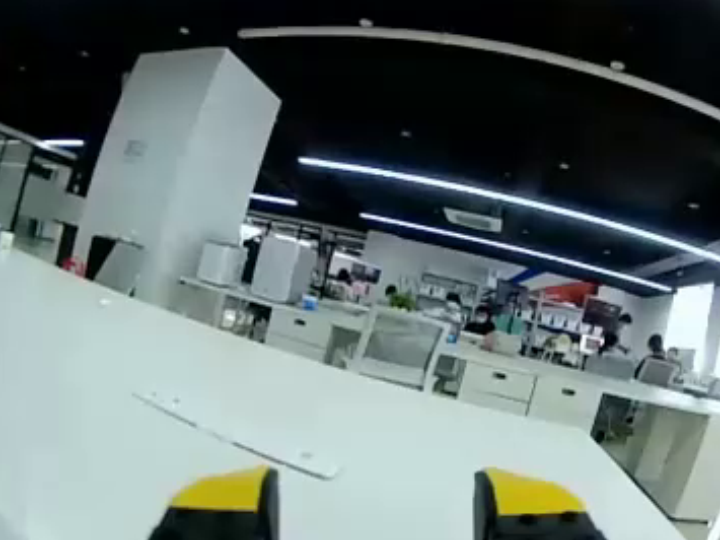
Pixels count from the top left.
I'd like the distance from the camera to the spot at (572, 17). Somewhere near 1.92 m.
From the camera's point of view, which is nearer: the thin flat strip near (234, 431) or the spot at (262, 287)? The thin flat strip near (234, 431) is the nearer one.
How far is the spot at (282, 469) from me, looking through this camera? Maybe 0.42 m.
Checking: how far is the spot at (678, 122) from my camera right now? About 2.32 m from the camera.
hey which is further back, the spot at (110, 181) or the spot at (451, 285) The more distant is the spot at (451, 285).
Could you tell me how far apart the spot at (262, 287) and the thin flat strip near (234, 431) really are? ~2.26 m
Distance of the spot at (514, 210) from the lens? Roughly 4.59 m.
